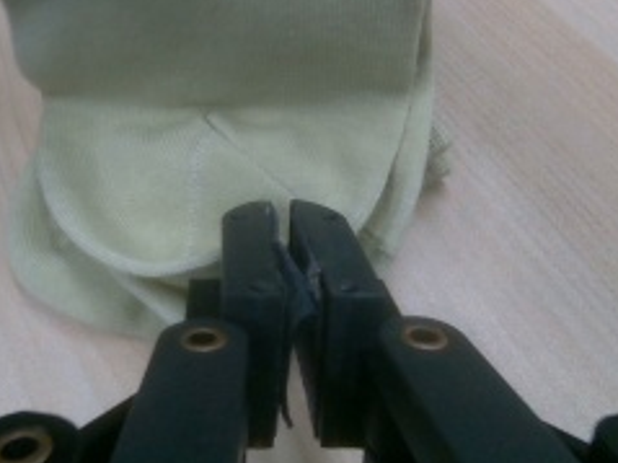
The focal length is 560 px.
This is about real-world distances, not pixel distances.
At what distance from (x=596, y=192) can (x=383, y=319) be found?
0.288 feet

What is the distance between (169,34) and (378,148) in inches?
1.69

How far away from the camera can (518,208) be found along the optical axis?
0.136 m

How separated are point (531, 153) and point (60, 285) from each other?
11.5cm

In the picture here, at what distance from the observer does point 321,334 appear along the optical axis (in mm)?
72

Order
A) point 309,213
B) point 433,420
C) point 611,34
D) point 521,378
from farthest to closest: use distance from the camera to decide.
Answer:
point 611,34
point 521,378
point 309,213
point 433,420

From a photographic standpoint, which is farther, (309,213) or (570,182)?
(570,182)

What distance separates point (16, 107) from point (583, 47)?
153 millimetres

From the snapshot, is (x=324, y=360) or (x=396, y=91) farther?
(x=396, y=91)

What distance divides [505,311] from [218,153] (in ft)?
0.225

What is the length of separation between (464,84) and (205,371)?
4.56 inches

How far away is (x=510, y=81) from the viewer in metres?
0.150

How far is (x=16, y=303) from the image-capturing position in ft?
0.411

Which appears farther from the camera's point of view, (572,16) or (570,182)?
(572,16)

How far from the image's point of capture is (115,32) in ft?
0.330

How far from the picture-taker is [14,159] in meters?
0.142

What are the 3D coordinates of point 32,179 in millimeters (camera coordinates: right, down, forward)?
(-71, -13, 136)

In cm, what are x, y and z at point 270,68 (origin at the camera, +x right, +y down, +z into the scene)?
(-0.7, -2.9, 10.0)

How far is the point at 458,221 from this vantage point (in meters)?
0.134

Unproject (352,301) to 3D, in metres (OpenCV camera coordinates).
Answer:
(0.005, 0.008, 0.070)

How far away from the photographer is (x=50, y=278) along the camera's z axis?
0.412ft

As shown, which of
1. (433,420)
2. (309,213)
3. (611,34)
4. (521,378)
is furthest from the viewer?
(611,34)

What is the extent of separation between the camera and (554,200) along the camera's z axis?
136mm
